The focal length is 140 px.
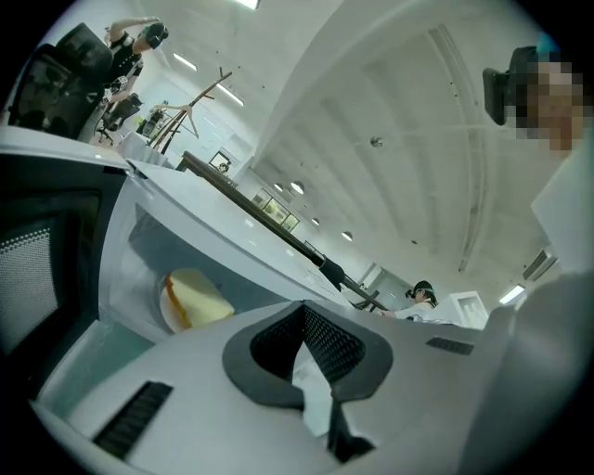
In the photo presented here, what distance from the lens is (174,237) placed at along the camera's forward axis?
307 mm

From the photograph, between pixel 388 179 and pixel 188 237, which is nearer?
pixel 188 237

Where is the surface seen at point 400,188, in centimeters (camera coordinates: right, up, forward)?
(232.0, 105.6, 269.0)

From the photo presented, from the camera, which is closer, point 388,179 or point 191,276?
point 191,276

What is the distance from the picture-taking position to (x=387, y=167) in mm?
2517

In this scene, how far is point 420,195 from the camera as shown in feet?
7.880

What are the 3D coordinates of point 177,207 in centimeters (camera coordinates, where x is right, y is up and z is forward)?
(-11.5, 2.7, 10.9)

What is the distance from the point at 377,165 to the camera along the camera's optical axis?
2660 millimetres

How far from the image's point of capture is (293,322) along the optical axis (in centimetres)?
9.1

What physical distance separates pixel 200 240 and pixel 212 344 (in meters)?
0.107

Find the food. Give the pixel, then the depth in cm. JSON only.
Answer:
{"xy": [190, 298], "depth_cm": 20.5}

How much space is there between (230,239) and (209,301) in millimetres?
189

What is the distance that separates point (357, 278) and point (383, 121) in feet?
17.575

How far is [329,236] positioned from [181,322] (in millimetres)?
6134

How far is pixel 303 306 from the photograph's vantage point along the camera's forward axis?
0.100 metres

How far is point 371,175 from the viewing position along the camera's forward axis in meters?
3.006

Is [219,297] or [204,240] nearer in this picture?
[204,240]

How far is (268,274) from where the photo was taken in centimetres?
16.3
